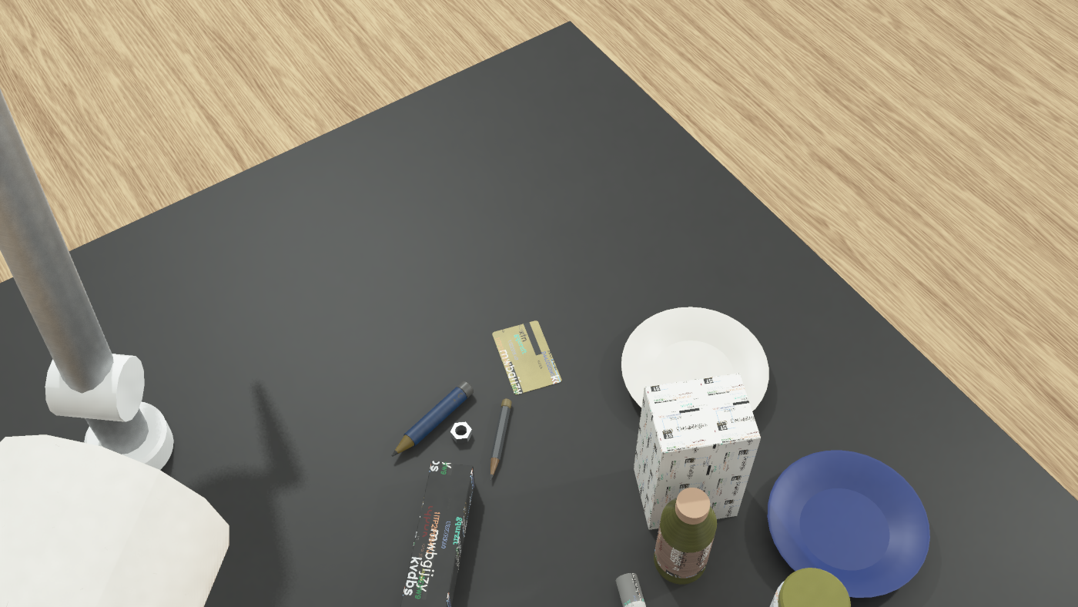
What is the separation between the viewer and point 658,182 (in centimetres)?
141.8

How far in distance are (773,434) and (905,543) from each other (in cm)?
17.1

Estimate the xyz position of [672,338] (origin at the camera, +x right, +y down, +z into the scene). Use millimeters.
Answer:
(148, 39, 1273)

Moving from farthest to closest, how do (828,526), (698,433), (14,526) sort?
(828,526) → (698,433) → (14,526)

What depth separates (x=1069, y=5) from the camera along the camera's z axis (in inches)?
114.75

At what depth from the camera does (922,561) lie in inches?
43.38

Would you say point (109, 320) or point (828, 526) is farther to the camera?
point (109, 320)

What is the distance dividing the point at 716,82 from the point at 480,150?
1434mm

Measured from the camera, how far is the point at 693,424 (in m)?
1.033

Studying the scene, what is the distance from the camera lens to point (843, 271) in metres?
2.415

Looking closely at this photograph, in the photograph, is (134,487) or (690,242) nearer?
(134,487)

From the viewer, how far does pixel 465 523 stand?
44.72 inches

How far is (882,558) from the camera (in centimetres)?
112.1

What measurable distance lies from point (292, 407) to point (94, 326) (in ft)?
0.844

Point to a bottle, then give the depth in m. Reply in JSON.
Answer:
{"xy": [685, 537], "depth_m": 1.038}

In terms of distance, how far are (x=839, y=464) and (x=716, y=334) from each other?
0.197 meters

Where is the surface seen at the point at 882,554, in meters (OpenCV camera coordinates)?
(0.335, 0.245, 1.124)

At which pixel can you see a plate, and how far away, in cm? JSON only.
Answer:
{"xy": [693, 352], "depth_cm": 126.5}

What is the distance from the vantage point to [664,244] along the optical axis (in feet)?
4.462
